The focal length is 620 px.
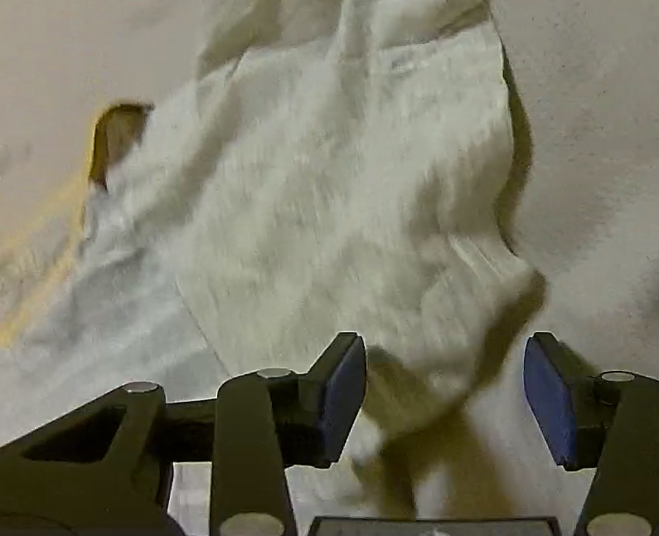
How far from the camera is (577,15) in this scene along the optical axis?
147 mm

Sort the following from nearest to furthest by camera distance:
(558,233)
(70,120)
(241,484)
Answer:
(241,484)
(558,233)
(70,120)

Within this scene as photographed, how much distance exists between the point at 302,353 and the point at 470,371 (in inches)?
1.78

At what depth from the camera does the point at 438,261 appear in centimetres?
14.8

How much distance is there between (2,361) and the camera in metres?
0.273

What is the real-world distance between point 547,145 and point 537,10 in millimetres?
42

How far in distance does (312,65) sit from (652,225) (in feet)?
0.397

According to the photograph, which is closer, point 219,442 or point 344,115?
point 219,442

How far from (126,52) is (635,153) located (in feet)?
0.844

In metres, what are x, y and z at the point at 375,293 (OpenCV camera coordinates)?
(0.011, 0.006, 0.154)

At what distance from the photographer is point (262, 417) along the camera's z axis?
0.292 ft

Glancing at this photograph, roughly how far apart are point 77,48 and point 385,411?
1.010ft

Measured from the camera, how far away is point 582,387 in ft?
0.316

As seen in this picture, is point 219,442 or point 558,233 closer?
point 219,442

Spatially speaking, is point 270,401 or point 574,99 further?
point 574,99

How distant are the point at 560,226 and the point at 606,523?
0.322ft

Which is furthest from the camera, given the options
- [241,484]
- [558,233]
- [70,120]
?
[70,120]

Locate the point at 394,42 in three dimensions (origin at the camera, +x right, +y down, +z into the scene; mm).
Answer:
(19, -69, 181)

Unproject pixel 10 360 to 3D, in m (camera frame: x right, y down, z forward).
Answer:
(-0.155, 0.046, 0.267)

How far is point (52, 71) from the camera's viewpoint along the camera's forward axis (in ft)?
1.173

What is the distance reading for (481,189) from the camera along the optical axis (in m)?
0.150

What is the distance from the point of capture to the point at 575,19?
14.7 cm

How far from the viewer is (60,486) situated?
0.066 m
